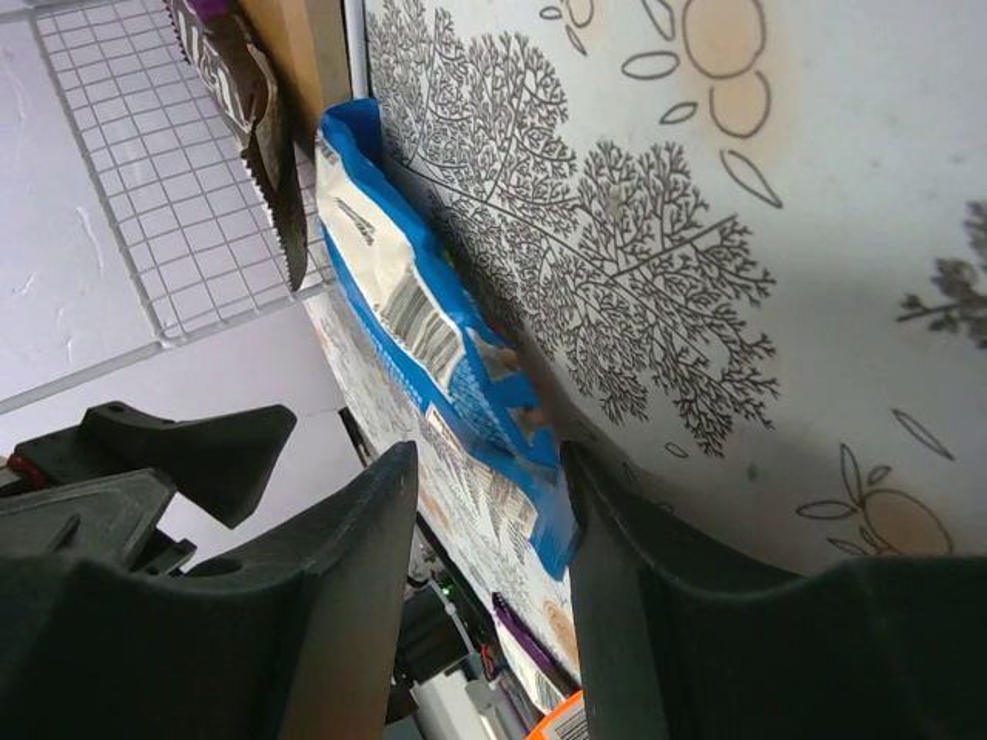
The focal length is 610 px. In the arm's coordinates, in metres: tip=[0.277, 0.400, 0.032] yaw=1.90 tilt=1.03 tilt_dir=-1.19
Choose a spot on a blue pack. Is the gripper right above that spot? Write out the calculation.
Blue pack: at (409, 332)
Where the gripper would land: (491, 453)
Gap right in the picture ≈ -0.034 m
Gap up in the picture ≈ 0.015 m
Picture right, in the arm's axes = (cos(yaw), sin(yaw)) = (cos(1.90), sin(1.90)) = (-0.323, 0.946)
Picture up, in the arm's axes = (-sin(yaw), cos(yaw)) = (-0.946, -0.323)
Move = gap right × picture right + gap up × picture up = -0.034 × (-0.323, 0.946) + 0.015 × (-0.946, -0.323) = (-0.003, -0.037) m
Goal = tip + move = (0.277, 0.400) + (-0.003, -0.037) = (0.274, 0.363) m
Distance to move = √((-0.003)² + (-0.037)²) = 0.037 m
Lined up (within 0.02 m)? 0.037 ≥ 0.02, so no
